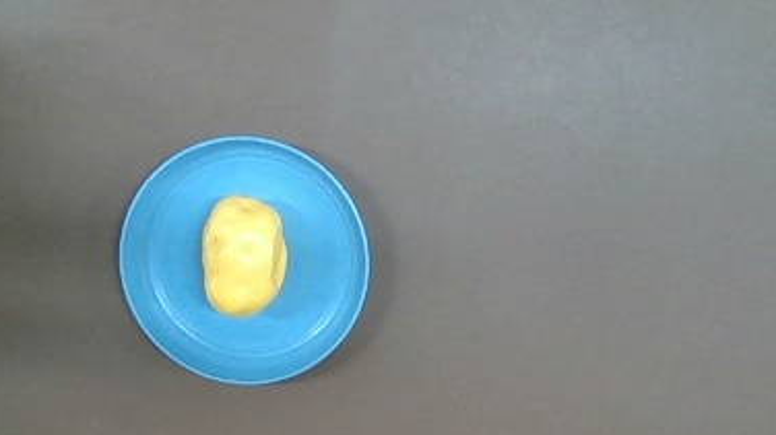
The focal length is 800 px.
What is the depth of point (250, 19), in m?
0.621
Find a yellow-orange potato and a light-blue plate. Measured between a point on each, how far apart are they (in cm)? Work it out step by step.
Yellow-orange potato: pixel (244, 256), depth ≈ 59.3 cm
Light-blue plate: pixel (322, 304), depth ≈ 64.6 cm
Difference across the image ≈ 6.6 cm
Depth difference = 64.6 - 59.3 = 5.3 cm
Distance = sqrt(difference across the image^2 + depth difference^2) = sqrt(6.6^2 + 5.3^2) = 8.5 cm
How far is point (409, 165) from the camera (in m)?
0.635
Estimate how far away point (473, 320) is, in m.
0.653
